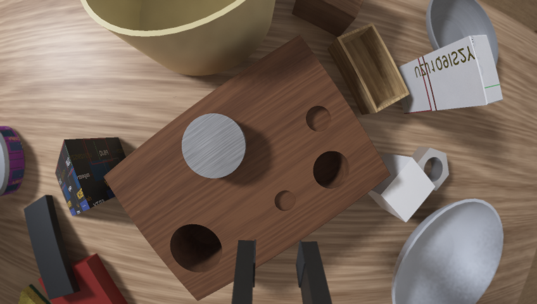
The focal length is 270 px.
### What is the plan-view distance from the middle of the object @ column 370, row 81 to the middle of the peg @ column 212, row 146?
142 millimetres

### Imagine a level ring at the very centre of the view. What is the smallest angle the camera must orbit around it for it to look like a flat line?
86°

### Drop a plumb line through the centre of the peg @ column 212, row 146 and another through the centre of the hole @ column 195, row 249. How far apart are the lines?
75 millimetres

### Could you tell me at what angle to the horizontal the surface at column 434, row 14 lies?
39°

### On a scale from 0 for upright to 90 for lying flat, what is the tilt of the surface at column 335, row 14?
0°

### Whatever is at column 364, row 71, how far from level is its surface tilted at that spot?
0°

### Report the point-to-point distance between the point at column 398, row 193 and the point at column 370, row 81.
109 millimetres

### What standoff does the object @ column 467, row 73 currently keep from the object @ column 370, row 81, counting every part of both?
9 millimetres

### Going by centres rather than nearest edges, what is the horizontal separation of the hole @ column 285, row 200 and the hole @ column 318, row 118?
59 millimetres

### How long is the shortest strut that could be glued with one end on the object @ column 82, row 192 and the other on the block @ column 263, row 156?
11 millimetres

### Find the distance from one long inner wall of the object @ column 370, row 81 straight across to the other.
34 millimetres

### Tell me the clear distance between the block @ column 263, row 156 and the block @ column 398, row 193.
14 millimetres

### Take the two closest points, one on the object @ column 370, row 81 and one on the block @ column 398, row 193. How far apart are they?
44 millimetres

